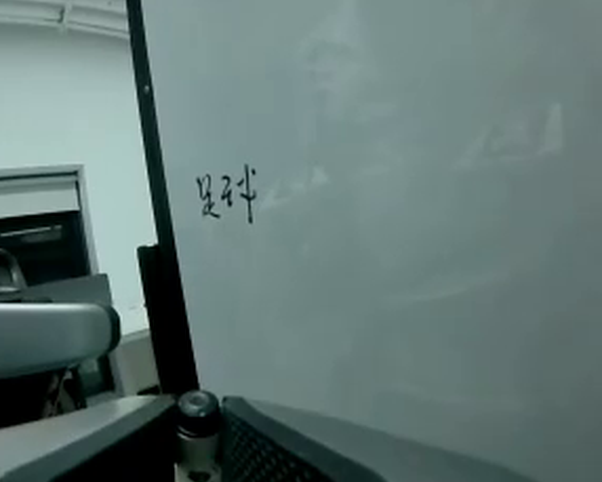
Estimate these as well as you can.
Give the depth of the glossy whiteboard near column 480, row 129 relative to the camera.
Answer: About 10.1 cm from the camera.
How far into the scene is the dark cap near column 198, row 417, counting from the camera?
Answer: That's 9.2 cm.
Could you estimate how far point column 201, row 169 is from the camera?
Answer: It's roughly 18.1 cm from the lens.
